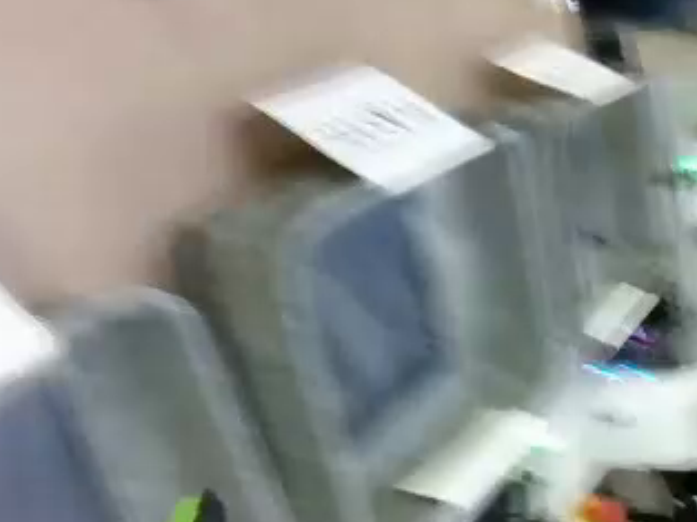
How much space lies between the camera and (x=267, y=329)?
42.7 cm

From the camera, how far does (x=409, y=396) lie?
1.982 feet

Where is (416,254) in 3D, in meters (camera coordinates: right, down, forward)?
(0.053, -0.006, 0.635)

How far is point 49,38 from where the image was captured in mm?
403

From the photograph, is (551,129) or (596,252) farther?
(596,252)

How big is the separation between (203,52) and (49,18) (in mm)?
112

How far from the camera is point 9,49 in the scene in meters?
0.38

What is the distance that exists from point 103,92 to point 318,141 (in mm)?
137

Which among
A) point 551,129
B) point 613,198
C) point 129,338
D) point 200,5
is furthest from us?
point 613,198

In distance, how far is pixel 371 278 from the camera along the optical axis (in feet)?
1.93

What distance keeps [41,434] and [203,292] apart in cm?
12.6

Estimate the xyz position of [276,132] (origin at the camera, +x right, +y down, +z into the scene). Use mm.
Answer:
(-49, -88, 540)

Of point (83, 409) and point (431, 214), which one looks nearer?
point (83, 409)

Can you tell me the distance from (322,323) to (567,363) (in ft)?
0.79

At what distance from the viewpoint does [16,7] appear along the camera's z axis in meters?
0.39

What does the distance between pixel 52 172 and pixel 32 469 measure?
151mm

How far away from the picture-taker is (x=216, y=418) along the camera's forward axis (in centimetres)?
36.6

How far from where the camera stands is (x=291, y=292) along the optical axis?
16.51 inches

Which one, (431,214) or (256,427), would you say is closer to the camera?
(256,427)

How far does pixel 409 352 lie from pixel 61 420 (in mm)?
299

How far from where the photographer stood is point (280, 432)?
44.0 cm

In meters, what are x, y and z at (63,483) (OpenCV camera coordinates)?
(-0.148, 0.110, 0.382)

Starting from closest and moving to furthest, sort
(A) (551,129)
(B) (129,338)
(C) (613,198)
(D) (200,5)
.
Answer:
(B) (129,338) → (D) (200,5) → (A) (551,129) → (C) (613,198)
